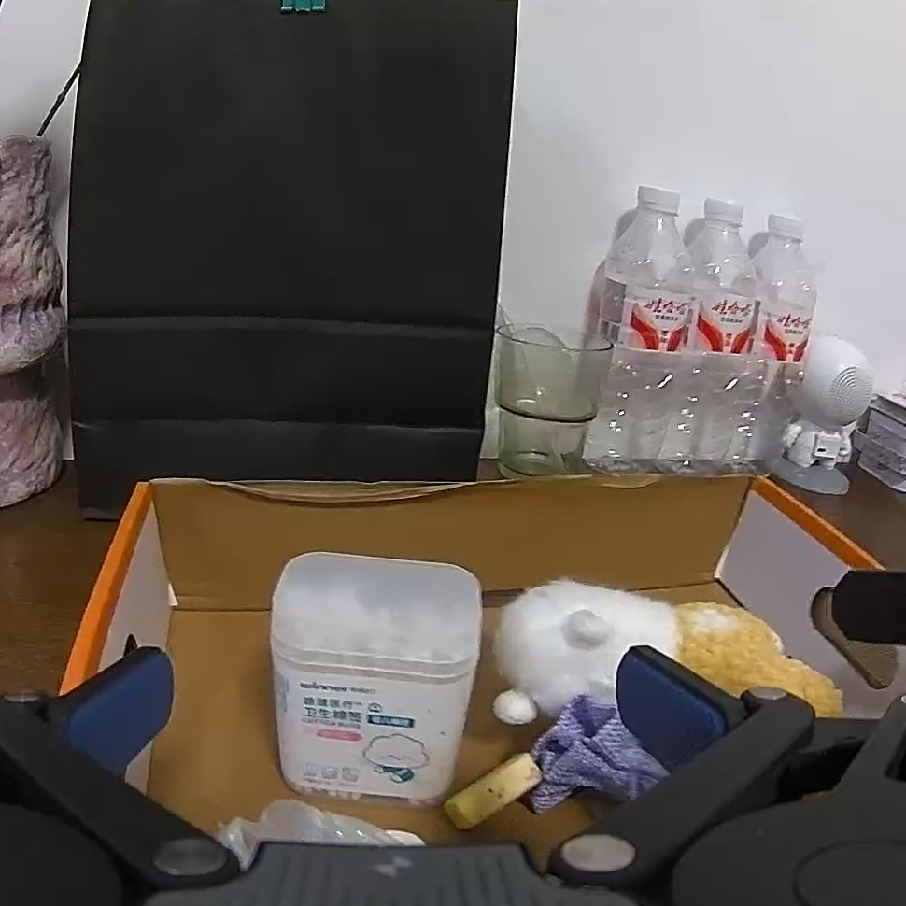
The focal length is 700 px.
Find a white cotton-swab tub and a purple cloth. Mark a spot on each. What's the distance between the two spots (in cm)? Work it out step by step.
White cotton-swab tub: at (377, 678), depth ≈ 20.9 cm
Purple cloth: at (592, 757), depth ≈ 21.2 cm
Difference in the image plane ≈ 7.7 cm
Depth difference = 21.2 − 20.9 = 0.3 cm
Total distance = √(difference in the image plane² + depth difference²) = √(7.7² + 0.3²) = 7.7 cm
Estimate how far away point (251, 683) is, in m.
0.294
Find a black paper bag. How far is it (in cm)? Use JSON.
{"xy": [289, 239], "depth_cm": 37.6}
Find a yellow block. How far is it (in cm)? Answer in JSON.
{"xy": [494, 790], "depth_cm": 21.8}
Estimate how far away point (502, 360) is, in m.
0.493
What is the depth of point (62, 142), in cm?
40.4
